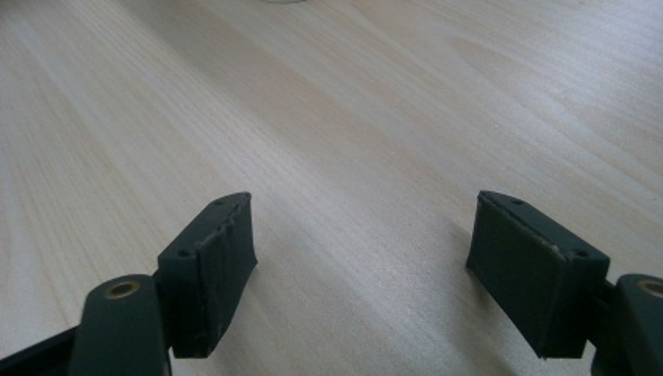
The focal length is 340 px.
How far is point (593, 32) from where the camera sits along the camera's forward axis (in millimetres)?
160

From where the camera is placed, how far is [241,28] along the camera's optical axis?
170 mm

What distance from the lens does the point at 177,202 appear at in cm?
12.3

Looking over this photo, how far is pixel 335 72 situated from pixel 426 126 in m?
0.048

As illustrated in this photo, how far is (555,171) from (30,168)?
0.202 metres

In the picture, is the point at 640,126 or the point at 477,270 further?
the point at 640,126

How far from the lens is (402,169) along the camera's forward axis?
127 millimetres

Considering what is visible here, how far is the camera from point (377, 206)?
120mm

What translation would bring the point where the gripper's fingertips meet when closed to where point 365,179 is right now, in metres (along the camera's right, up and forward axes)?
(0.004, 0.010, 0.014)

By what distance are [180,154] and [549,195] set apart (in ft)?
0.455

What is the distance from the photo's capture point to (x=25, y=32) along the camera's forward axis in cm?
17.8

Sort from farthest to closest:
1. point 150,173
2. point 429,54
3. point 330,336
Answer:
point 429,54 → point 150,173 → point 330,336

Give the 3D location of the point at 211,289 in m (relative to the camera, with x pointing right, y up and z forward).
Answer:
(-0.024, -0.020, 0.068)

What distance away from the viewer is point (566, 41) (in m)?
0.158

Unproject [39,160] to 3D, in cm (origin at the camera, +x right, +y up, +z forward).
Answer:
(-11.7, 1.1, 13.5)

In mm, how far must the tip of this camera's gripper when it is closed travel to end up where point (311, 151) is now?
33

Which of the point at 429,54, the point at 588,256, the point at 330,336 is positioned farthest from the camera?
the point at 429,54

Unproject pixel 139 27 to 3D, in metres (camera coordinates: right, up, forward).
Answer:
(-0.099, 0.083, 0.175)

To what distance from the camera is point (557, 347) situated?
0.067 metres

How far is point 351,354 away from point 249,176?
0.232ft

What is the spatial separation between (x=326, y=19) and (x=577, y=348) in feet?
0.541

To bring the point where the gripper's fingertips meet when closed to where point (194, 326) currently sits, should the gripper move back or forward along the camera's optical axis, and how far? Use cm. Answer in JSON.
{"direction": "back", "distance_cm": 4.6}

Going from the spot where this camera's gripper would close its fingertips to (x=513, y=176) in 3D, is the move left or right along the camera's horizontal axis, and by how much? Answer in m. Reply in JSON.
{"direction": "right", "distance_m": 0.058}

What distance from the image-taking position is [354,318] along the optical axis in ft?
0.336

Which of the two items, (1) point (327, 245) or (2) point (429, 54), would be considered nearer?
(1) point (327, 245)

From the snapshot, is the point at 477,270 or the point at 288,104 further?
the point at 288,104
